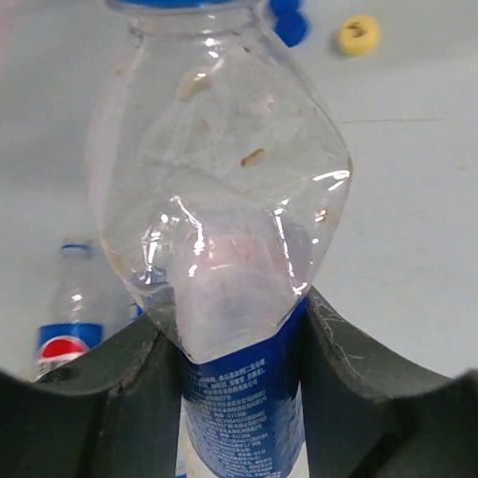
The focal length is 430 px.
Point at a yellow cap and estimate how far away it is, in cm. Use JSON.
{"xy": [359, 34], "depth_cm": 33.7}
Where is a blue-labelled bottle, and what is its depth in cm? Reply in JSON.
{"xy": [219, 163], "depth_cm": 9.4}
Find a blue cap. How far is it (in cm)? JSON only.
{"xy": [292, 24], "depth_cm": 36.9}
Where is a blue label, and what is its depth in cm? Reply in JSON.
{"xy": [239, 388], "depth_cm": 11.1}
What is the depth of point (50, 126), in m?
0.531
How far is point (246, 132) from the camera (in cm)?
9.4
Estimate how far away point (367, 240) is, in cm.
31.2
